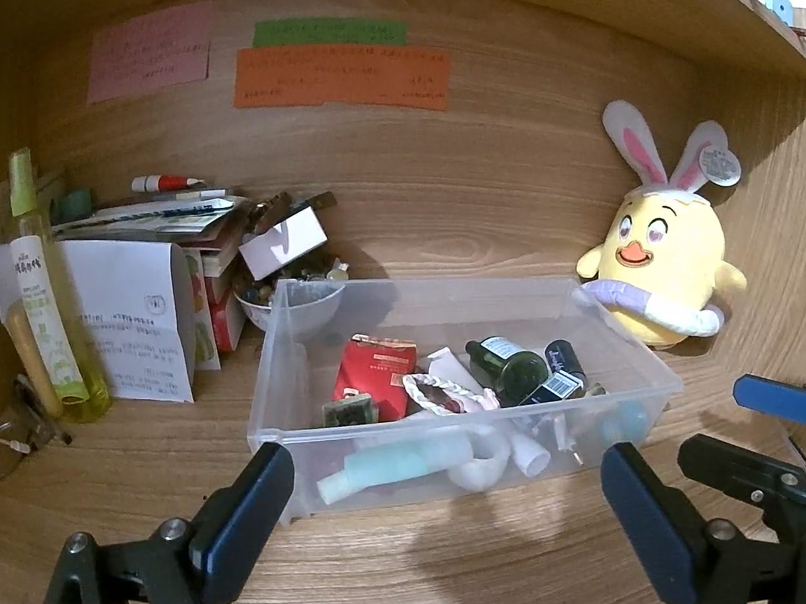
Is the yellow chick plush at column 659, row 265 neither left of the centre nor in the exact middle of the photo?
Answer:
yes
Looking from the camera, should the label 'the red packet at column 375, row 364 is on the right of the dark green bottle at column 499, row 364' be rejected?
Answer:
yes
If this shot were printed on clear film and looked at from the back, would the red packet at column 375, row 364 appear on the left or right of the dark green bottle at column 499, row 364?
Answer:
right
